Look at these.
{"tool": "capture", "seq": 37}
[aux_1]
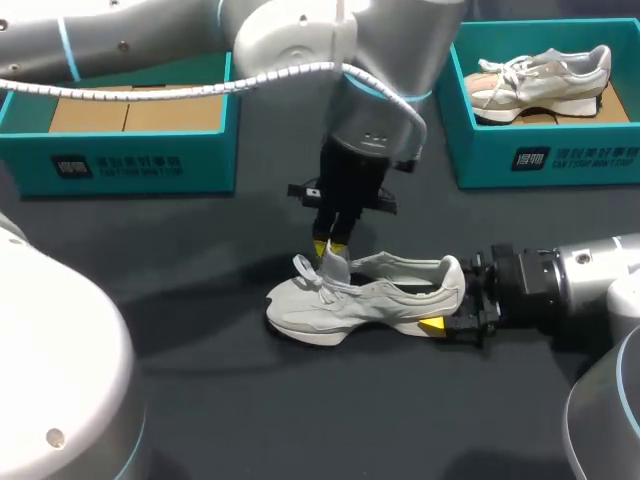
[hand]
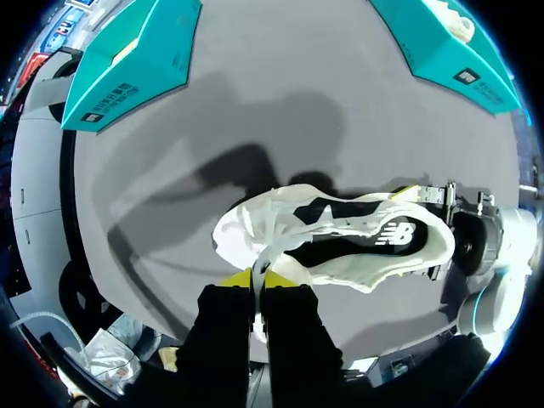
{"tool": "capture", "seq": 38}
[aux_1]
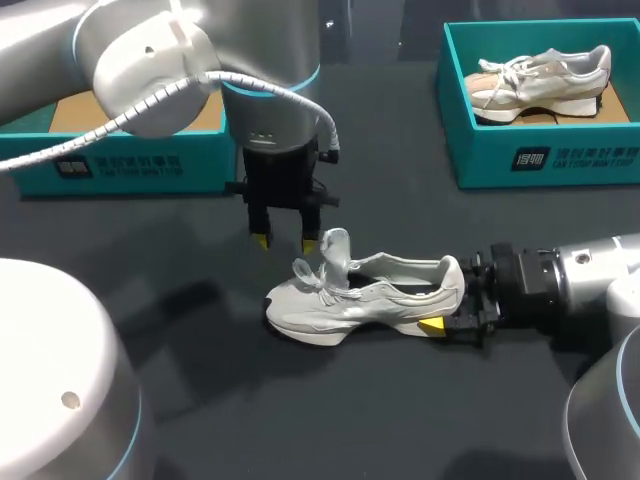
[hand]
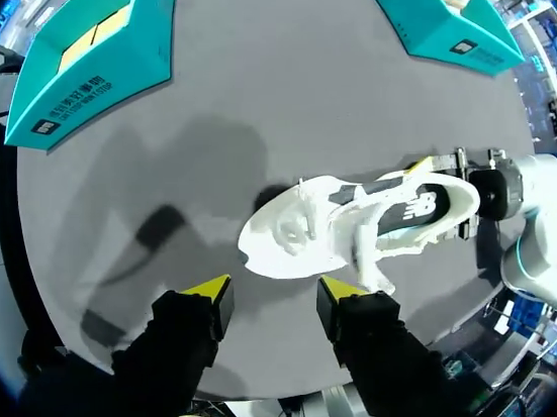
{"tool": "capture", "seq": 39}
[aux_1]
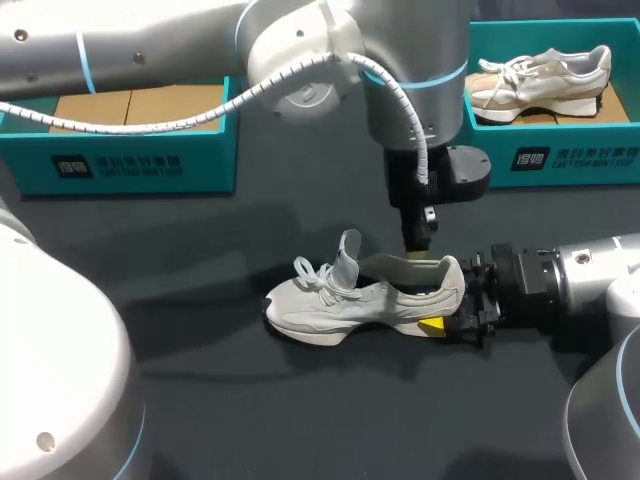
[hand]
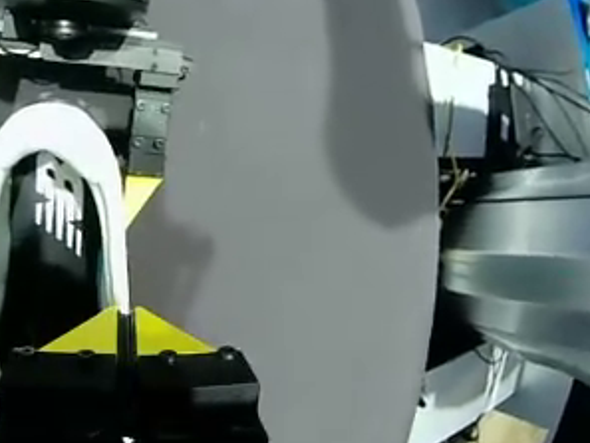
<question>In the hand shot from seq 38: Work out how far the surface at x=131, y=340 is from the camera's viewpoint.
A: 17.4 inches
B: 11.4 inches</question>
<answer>B</answer>
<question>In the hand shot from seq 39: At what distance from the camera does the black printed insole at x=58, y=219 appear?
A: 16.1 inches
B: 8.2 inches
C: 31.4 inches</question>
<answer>B</answer>
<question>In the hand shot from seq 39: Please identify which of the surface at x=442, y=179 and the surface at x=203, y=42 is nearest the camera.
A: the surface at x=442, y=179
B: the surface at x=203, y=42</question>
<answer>B</answer>
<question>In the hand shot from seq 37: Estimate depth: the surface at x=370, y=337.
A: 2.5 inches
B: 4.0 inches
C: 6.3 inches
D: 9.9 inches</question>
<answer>D</answer>
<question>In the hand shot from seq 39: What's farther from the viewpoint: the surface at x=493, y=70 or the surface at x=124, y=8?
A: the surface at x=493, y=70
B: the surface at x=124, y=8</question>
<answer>A</answer>
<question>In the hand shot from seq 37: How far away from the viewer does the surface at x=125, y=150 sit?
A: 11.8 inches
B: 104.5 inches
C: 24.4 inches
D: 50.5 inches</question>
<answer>A</answer>
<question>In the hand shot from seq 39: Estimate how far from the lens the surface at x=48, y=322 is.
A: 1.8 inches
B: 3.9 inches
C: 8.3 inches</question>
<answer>C</answer>
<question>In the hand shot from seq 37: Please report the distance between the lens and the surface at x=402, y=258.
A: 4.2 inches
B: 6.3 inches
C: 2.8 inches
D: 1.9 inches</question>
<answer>B</answer>
